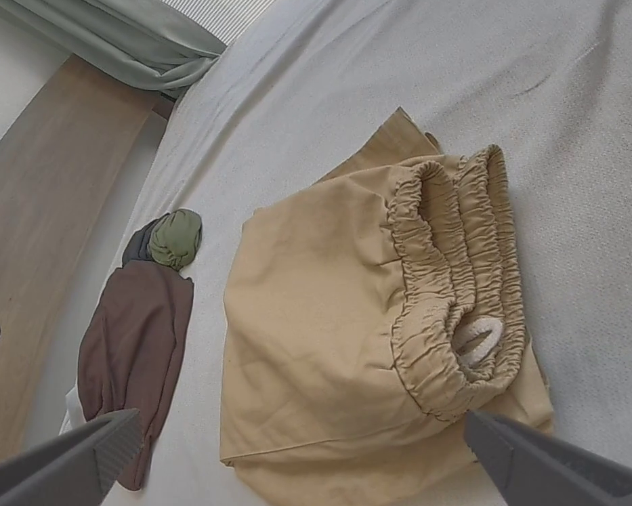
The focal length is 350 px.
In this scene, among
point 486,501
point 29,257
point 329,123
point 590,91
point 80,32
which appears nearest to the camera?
point 486,501

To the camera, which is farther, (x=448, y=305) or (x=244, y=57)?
(x=244, y=57)

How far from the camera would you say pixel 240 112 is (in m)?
0.614

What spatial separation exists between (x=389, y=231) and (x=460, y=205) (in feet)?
0.151

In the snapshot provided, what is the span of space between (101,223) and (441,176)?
3.732 feet

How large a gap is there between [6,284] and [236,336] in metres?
0.885

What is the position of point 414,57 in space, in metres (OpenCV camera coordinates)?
(0.101, -0.197, 0.321)

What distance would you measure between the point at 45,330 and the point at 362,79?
3.137 feet

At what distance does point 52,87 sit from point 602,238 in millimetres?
1460

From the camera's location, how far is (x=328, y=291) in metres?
0.254

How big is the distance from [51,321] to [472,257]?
1015mm

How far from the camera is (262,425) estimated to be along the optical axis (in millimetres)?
224

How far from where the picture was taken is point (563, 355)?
14.8cm

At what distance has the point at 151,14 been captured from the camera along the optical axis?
100.7cm

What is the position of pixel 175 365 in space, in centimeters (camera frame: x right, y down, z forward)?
(-18.0, 14.6, 42.2)

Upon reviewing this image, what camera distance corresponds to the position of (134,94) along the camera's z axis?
1194mm

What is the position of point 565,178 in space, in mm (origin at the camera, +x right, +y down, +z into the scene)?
(146, -42, 177)

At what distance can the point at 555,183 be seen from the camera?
180mm

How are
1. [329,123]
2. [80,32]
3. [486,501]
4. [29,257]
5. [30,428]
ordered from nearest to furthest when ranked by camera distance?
[486,501] < [329,123] < [30,428] < [29,257] < [80,32]

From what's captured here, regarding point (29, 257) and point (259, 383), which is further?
point (29, 257)

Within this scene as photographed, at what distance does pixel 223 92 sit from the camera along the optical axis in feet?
2.698

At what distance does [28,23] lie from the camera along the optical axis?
88.0cm

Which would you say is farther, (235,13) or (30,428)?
(235,13)
